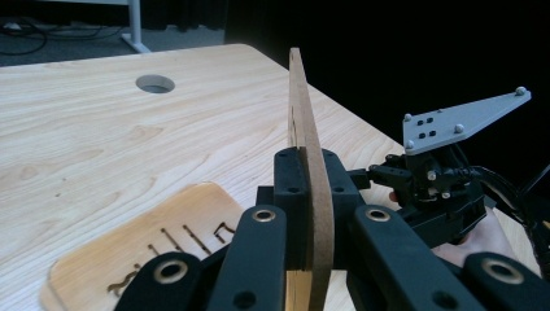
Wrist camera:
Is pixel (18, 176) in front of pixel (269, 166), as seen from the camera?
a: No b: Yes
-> b
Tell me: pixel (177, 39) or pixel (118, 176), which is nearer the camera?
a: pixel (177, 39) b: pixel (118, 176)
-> b
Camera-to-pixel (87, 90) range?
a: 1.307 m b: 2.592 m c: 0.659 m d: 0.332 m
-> d
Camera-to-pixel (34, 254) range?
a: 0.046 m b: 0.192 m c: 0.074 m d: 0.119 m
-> b
